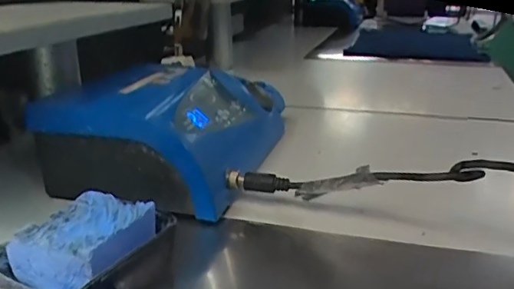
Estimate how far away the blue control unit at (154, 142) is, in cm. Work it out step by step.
Opposite edges: (26, 107), (275, 145)
Real size: about 24.8 cm
Size in pixels = sqrt((275 - 26)^2 + (145 - 107)^2) = 252 px
Focal length: about 500 px
Depth = focal length * real size / size in pixels = 500 * 24.8 / 252 = 49.2 cm
